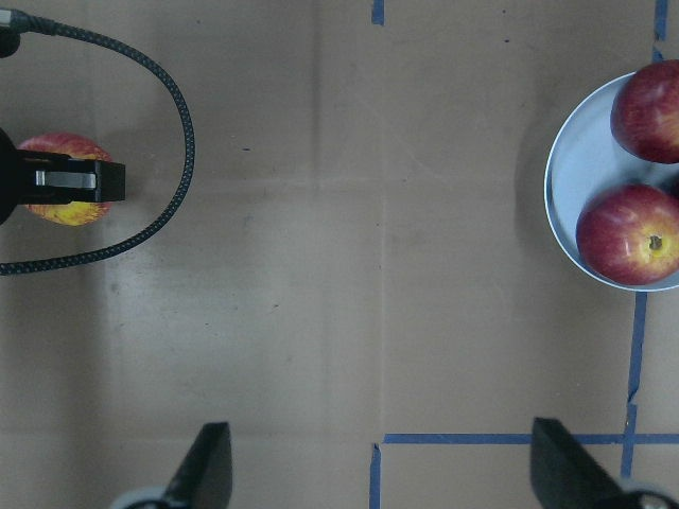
closer to camera: point (560, 444) or point (256, 457)? Point (560, 444).
If I'm looking through this camera, how far away is point (599, 90)? 39.5 cm.
Straight-line distance, point (599, 90) to point (92, 469)? 56.9 cm.
i need the depth for point (92, 469) 47.6 cm.
